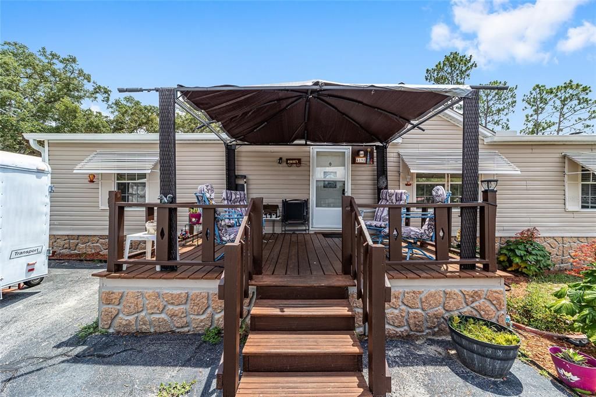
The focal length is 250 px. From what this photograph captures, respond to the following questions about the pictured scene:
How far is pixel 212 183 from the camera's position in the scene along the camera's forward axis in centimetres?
630

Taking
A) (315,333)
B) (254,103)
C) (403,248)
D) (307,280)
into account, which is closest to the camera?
(315,333)

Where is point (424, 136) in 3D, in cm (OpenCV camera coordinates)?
(323, -159, 637)

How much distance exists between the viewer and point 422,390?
199cm

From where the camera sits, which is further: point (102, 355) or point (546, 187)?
point (546, 187)

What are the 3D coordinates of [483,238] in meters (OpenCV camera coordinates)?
(2.09, 0.45, 2.80)

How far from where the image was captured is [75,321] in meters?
3.04

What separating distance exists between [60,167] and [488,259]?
8877mm

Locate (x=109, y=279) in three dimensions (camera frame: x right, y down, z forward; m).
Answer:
(-2.06, 0.89, 2.72)

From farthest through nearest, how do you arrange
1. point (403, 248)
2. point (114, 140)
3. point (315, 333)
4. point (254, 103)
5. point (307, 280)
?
1. point (114, 140)
2. point (403, 248)
3. point (254, 103)
4. point (307, 280)
5. point (315, 333)

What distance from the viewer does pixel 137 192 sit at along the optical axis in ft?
20.9

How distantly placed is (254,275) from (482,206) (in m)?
2.63

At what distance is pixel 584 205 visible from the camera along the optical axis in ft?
20.6

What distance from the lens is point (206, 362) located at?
2.30 m

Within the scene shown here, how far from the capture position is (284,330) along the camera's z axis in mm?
2229

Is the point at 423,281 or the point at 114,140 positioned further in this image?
the point at 114,140

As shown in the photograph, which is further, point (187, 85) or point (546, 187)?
point (546, 187)

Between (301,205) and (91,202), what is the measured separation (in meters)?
5.35

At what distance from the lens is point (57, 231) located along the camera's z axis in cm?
628

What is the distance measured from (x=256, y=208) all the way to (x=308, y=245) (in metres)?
1.83

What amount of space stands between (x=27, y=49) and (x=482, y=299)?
2273cm

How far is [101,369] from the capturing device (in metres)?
2.21

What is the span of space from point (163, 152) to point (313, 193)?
143 inches
